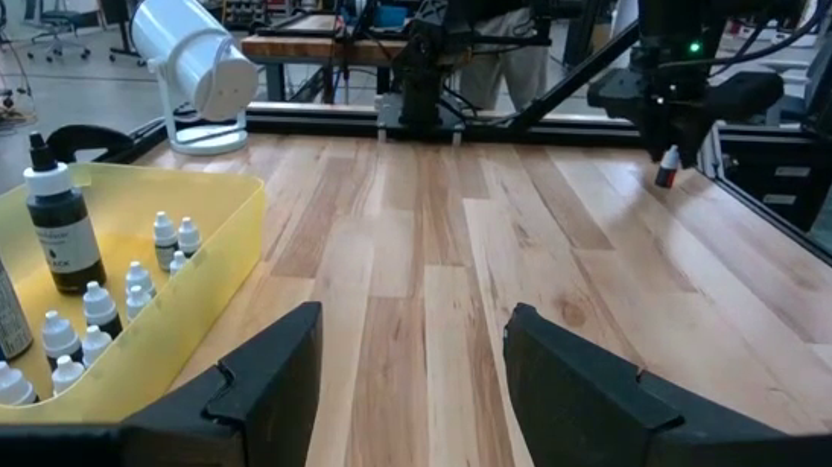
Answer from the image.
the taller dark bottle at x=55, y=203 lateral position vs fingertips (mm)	left: 235
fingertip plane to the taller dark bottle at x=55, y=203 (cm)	23.2
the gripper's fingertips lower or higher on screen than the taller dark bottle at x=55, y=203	lower
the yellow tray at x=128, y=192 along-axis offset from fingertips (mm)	328
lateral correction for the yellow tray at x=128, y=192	left
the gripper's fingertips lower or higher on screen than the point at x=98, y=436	higher
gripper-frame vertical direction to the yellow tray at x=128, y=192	down
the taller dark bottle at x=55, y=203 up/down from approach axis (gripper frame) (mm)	down: 33
